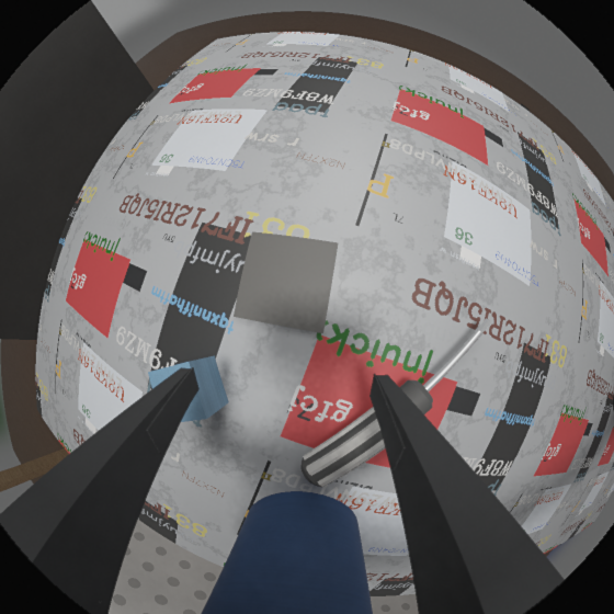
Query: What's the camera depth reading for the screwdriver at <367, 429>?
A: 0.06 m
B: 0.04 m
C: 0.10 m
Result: C
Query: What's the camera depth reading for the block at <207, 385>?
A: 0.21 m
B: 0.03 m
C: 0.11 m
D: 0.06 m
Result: C
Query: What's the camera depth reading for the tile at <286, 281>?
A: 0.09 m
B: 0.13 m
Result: B
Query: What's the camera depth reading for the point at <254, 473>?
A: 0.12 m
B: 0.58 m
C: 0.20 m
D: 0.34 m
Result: A
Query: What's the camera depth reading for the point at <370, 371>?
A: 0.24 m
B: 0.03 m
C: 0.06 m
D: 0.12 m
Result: D
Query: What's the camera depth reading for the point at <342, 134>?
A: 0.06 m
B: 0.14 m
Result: B
